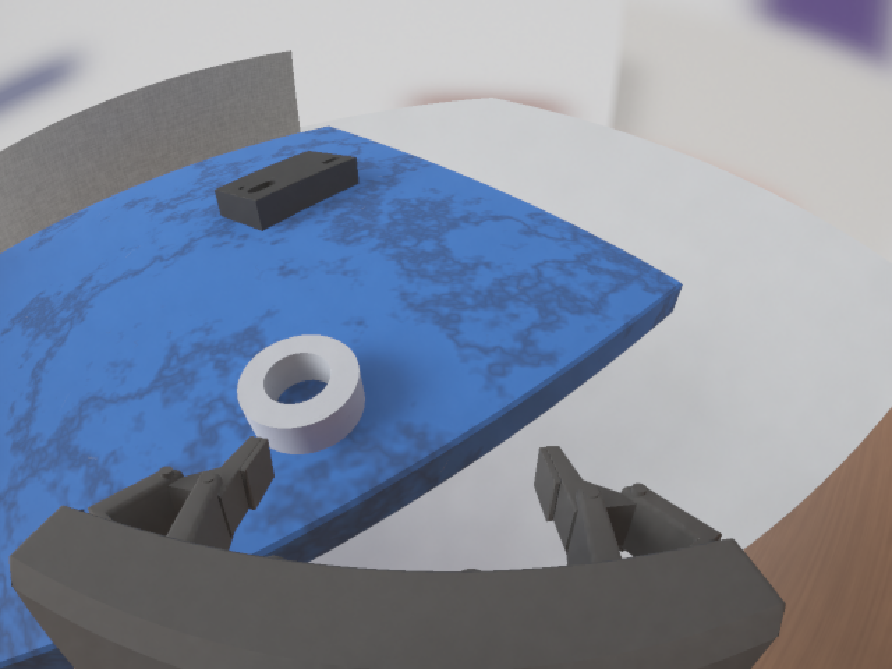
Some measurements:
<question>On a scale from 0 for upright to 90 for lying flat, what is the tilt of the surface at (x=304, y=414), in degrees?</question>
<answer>90</answer>
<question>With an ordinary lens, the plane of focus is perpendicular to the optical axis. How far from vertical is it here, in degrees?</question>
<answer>41</answer>
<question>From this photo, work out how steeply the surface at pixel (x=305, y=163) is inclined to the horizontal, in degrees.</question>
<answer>0</answer>
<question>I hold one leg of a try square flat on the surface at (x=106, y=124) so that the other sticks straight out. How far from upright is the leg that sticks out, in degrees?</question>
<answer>90</answer>
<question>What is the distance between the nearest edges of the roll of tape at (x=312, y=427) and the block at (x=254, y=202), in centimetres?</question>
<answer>18</answer>
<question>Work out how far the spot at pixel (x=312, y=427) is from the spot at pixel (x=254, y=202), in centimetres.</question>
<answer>24</answer>
